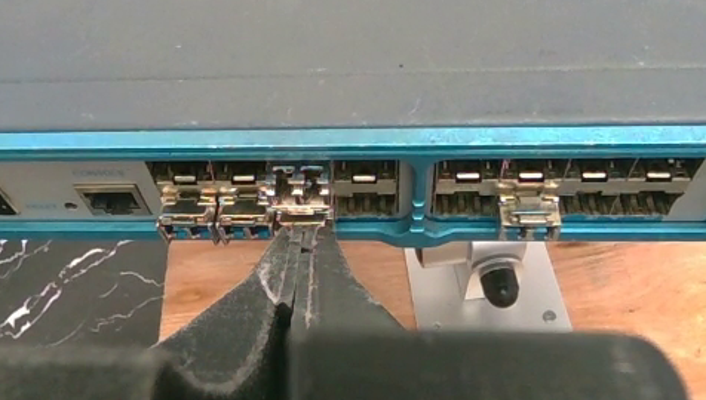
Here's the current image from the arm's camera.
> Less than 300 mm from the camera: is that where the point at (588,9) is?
yes
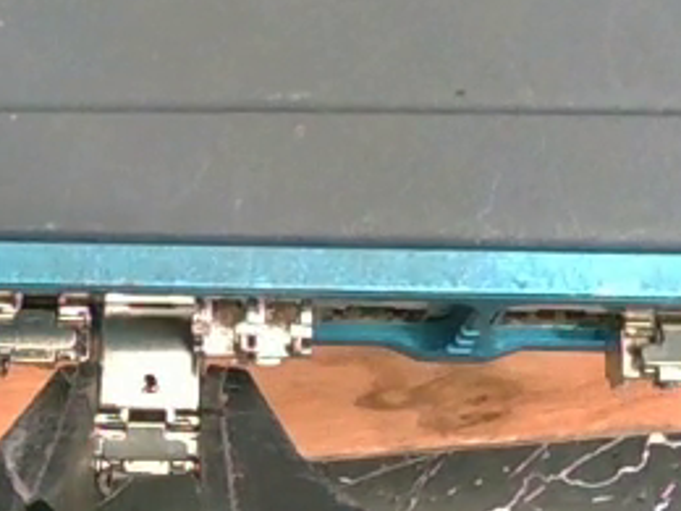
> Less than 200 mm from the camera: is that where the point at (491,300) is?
yes
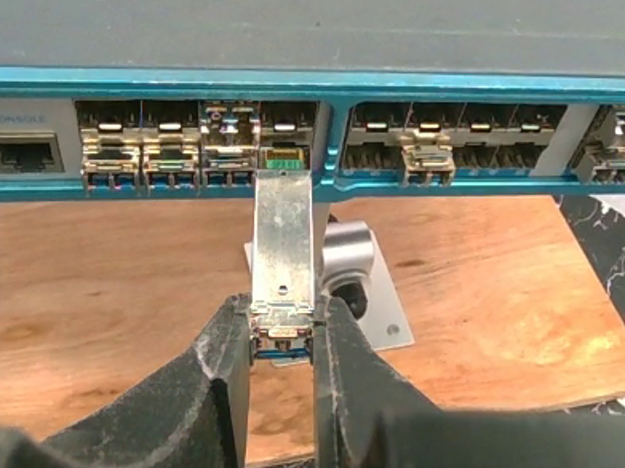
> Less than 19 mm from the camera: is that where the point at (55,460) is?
no
